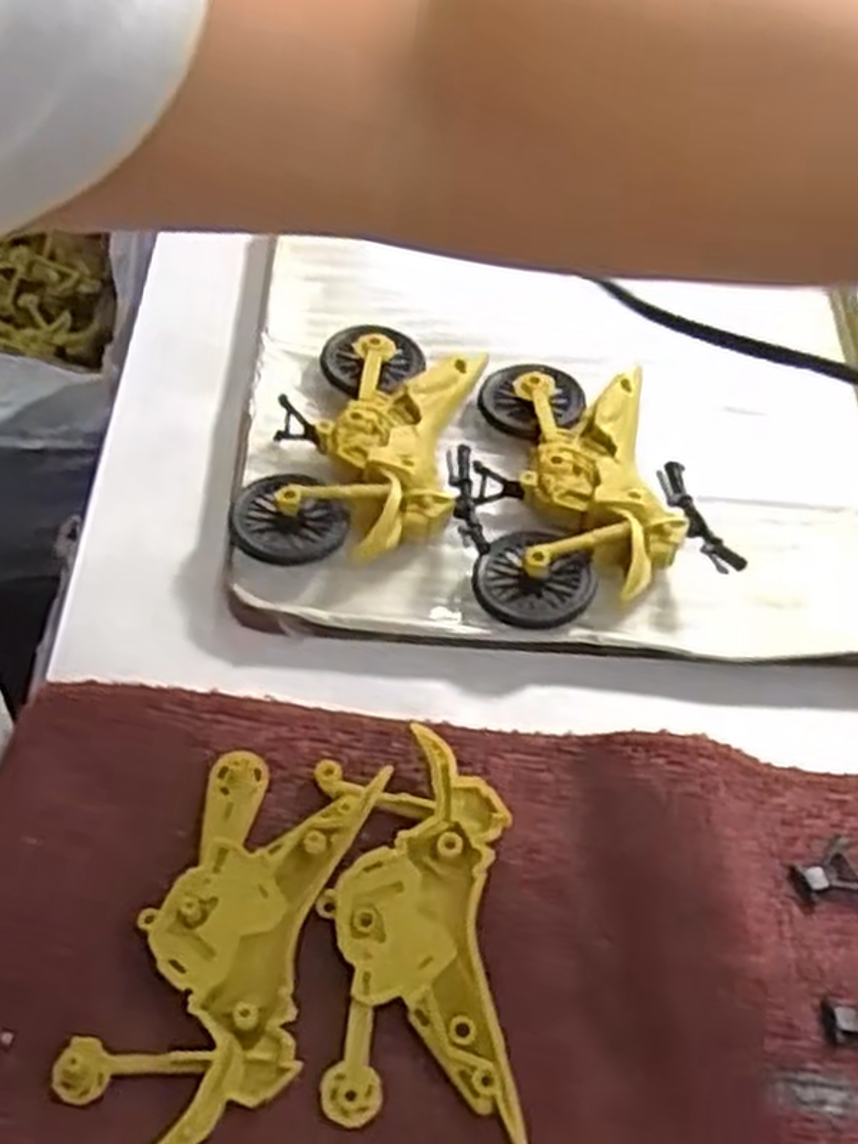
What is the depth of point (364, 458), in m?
0.38
